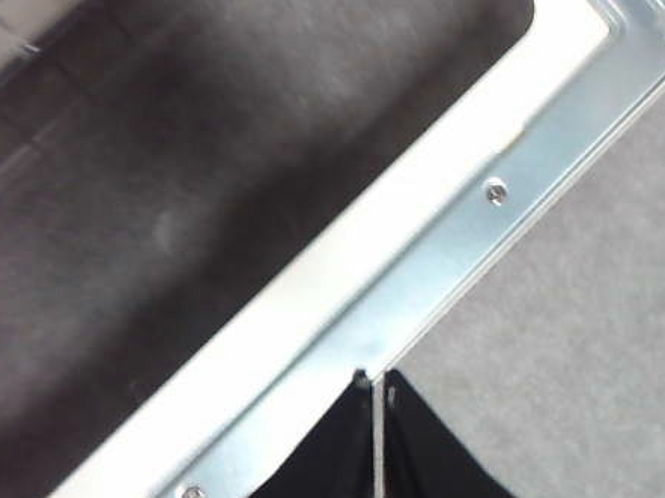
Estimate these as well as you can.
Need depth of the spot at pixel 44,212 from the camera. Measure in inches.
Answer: It's 8.9 in away.
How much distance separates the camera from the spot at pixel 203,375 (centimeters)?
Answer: Looks like 19.3 cm.
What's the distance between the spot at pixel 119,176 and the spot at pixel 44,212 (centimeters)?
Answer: Roughly 2.6 cm in a straight line.
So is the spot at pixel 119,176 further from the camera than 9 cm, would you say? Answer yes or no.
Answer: Yes
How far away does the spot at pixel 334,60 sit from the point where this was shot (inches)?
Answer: Around 9.3 in.
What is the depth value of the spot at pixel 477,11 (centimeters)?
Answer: 24.1 cm from the camera.
